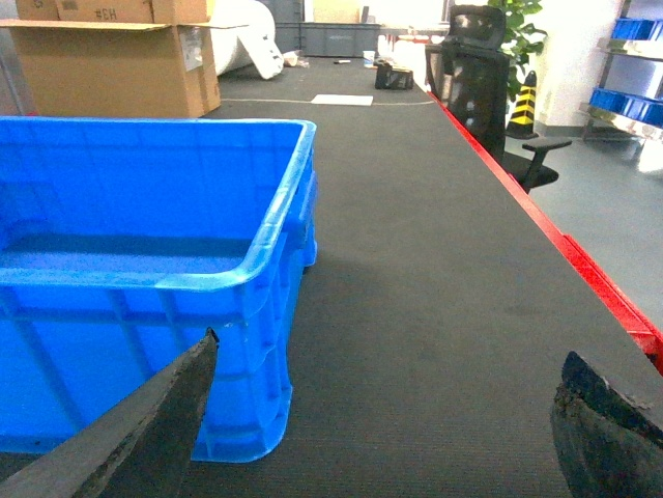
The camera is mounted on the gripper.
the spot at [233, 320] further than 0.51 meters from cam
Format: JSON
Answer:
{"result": false}
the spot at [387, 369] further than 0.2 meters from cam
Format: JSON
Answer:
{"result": true}
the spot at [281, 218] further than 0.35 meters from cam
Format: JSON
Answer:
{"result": false}
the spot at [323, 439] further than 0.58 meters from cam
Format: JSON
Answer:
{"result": false}
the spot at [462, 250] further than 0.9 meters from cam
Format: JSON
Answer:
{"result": false}
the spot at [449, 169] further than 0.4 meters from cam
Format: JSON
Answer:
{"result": true}
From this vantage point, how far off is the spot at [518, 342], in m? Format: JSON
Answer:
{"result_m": 0.415}
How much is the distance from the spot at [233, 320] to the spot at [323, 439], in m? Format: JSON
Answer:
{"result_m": 0.147}
